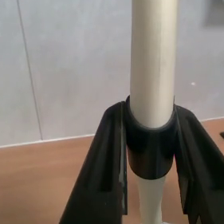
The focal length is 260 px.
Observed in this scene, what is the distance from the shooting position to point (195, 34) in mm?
637

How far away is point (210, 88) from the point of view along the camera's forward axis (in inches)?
29.75

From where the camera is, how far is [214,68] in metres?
0.71

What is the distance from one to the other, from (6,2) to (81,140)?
0.35m

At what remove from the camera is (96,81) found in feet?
2.13

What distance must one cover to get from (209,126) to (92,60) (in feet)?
1.34

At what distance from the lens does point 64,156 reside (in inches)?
25.11

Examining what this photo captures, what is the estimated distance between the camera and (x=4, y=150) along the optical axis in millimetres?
648

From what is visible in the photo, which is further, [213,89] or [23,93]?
[213,89]

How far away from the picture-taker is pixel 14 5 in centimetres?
51.5

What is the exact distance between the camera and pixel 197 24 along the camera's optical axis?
2.041ft

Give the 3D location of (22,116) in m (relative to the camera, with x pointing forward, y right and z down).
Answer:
(0.663, -0.224, 0.012)

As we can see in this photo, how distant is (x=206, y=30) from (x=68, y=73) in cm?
35.1

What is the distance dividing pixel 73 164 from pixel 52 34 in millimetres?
295

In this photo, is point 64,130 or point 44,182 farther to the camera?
point 64,130

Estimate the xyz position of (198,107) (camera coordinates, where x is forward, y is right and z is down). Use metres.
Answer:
(0.773, 0.259, -0.015)
